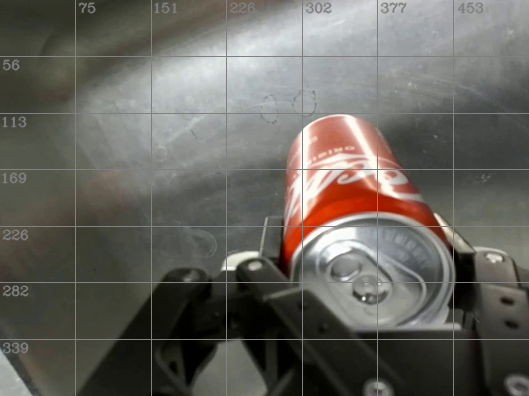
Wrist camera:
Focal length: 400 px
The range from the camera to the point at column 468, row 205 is 25.8 centimetres.
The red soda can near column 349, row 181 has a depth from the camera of 14.3 centimetres.
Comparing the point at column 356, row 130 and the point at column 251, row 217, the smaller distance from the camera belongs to the point at column 356, row 130.
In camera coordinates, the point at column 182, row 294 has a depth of 10.9 centimetres.
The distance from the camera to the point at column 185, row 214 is 29.1 centimetres.
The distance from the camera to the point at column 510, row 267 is 11.9 centimetres.
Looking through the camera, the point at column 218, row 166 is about 27.4 centimetres away.
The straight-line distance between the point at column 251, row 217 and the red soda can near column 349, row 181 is 14.8 centimetres.
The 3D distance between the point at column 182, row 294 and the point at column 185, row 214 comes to 18.6 centimetres.
